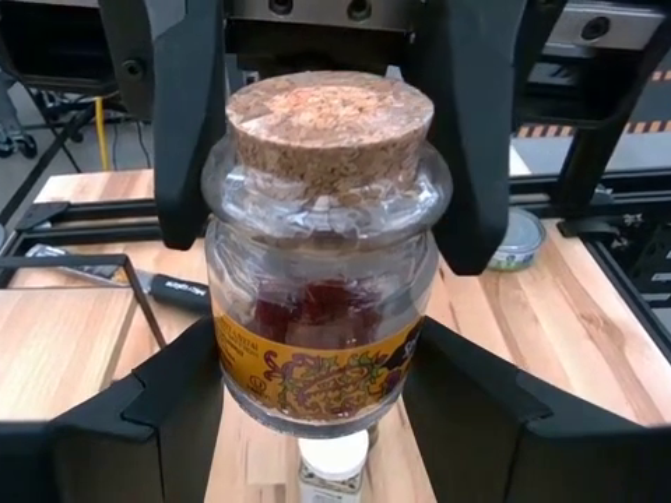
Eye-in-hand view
Estimate the physical length of the small brownish jar from the picture. I need it in mm. Leave out the unit. -> 66
In this image, is the small brownish jar narrower than 20 millimetres? -> No
Depth of the cork from the viewer, in mm? Leave out the unit. -> 60
What depth does the camera see the small brownish jar at, in mm? Leave out the unit. -> 58
